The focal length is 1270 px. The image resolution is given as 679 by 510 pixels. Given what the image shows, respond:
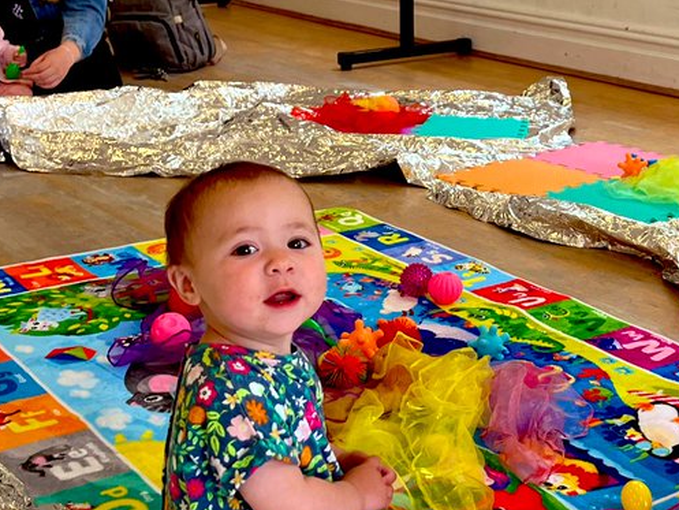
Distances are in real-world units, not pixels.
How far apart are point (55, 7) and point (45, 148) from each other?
565 mm

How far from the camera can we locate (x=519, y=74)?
14.8 ft

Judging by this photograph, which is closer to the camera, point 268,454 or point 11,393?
point 268,454

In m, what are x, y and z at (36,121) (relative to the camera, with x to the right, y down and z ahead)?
(-0.78, -0.34, 3.40)

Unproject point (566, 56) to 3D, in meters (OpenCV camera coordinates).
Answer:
(0.82, -0.72, 4.58)

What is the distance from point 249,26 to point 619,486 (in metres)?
4.29

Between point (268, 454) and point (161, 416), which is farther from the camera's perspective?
point (161, 416)

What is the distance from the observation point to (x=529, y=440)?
5.55 feet

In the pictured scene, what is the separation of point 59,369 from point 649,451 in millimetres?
919

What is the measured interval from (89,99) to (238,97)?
1.42 ft

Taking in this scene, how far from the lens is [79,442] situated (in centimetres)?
178

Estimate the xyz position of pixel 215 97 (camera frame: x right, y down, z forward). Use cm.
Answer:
(-35, -45, 372)

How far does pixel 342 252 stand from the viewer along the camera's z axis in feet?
8.44

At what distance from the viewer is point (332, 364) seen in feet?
6.15

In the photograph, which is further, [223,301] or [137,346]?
[137,346]

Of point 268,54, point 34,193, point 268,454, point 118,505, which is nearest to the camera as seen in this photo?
point 268,454

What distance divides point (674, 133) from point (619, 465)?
209cm

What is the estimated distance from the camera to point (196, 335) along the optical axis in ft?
6.85

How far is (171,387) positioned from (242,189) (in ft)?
2.67

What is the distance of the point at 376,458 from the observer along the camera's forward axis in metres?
1.25

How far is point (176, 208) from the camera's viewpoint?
3.99 ft

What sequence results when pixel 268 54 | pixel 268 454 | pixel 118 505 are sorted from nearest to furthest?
pixel 268 454 → pixel 118 505 → pixel 268 54

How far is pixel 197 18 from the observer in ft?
15.2
